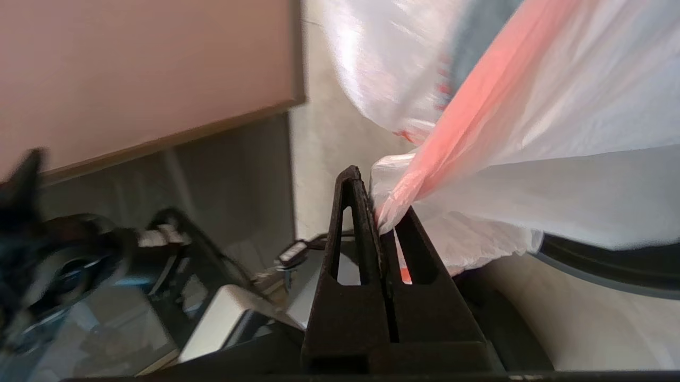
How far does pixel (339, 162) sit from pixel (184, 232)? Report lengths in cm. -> 40.6cm
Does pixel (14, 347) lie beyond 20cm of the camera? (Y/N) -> Y
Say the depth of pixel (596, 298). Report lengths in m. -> 0.521m
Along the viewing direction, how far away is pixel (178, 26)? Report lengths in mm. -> 583mm
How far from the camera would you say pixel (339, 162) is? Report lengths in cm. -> 84.4cm
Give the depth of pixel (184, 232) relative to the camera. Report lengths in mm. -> 565mm
